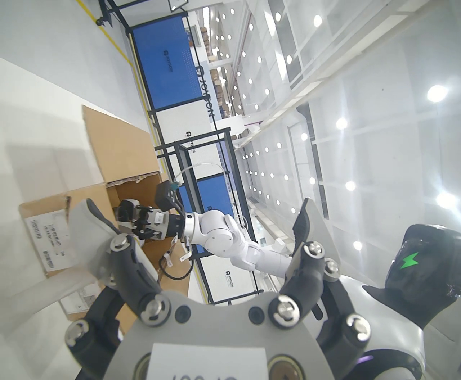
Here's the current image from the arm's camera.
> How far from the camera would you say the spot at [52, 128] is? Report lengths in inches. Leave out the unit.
14.4
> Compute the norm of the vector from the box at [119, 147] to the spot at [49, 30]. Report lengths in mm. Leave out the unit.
1788
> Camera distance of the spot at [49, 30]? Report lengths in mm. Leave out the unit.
1109
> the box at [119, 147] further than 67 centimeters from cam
No
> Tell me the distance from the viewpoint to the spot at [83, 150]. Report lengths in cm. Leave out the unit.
45.4
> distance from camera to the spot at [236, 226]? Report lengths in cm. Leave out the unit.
47.4
